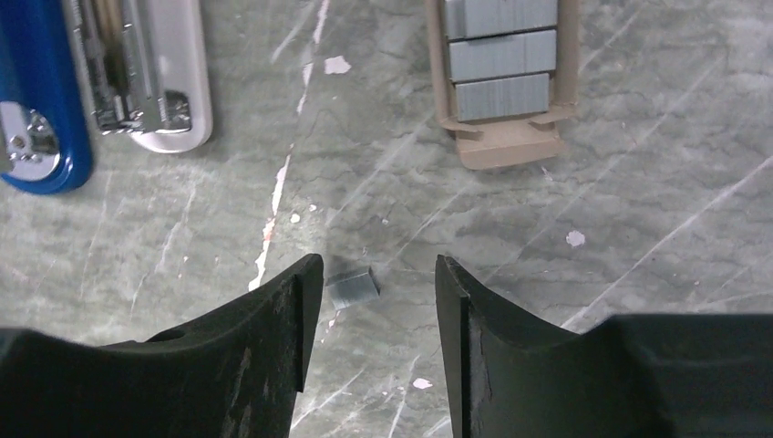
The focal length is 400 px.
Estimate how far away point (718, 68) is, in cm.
13.3
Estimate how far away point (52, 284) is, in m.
0.174
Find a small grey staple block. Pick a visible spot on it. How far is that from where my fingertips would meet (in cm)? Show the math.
Where the fingertips would meet: pixel (378, 267), depth ≈ 14.9 cm
Small grey staple block: pixel (513, 96), depth ≈ 13.3 cm
Ahead = object depth - fingertip depth = 13.3 - 14.9 = -1.6 cm
Right of the fingertips ≈ 4.6 cm
Down from the fingertips ≈ -5.9 cm
Total distance = sqrt(ahead^2 + right^2 + down^2) = sqrt((-1.6)^2 + 4.6^2 + (-5.9)^2) = 7.7 cm
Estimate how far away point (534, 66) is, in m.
0.130
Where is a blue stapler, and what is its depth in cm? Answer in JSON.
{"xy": [103, 61], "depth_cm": 11.4}
